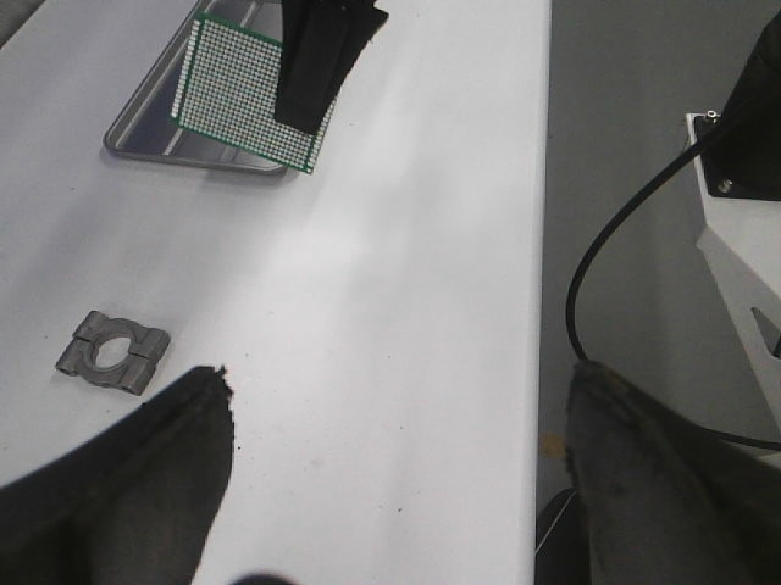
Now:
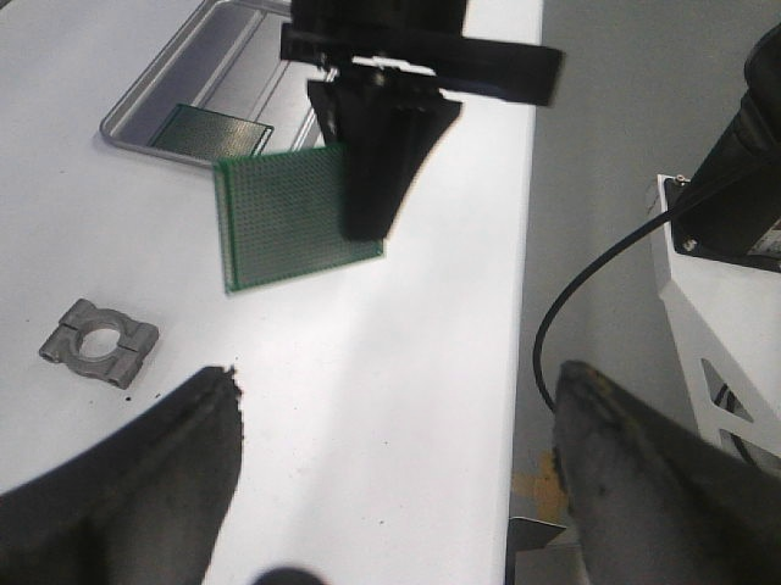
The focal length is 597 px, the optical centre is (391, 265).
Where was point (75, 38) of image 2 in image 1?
[79, 57]
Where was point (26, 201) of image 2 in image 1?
[40, 222]
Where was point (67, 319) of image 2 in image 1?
[80, 332]
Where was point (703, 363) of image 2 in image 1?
[754, 313]
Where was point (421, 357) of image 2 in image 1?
[434, 336]
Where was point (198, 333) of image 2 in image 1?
[207, 333]
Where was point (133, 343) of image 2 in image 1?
[143, 349]
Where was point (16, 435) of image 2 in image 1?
[39, 449]
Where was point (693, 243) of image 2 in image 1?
[729, 183]
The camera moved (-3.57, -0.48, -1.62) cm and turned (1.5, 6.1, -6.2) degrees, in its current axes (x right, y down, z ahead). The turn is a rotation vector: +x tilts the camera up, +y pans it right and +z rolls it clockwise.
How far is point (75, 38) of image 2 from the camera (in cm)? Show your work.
Match in image 1: (79, 57)
Lens distortion: small
Corrected for the turn = (79, 57) rotated by (-1.5, -6.1, 6.2) degrees = (22, 24)
Shift in x = 22 - 75 = -53 px
Pixels from centre = 22 - 391 = -369 px
Depth = (focal length · move right - pixels from centre · move ahead) / shift = (597 · (-3.57) - (-369) · (-1.62)) / (-53) = (-2131.29 - 597.78) / (-53) = -2729.07 / (-53) = 51.5 cm
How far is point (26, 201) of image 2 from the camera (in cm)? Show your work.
Match in image 1: (40, 222)
Lens distortion: small
Corrected for the turn = (40, 222) rotated by (-1.5, -6.1, 6.2) degrees = (-44, 191)
Shift in x = -44 - 26 = -70 px
Pixels from centre = -44 - 391 = -435 px
Depth = (focal length · move right - pixels from centre · move ahead) / shift = (597 · (-3.57) - (-435) · (-1.62)) / (-70) = (-2131.29 - 704.7) / (-70) = -2835.99 / (-70) = 40.5 cm
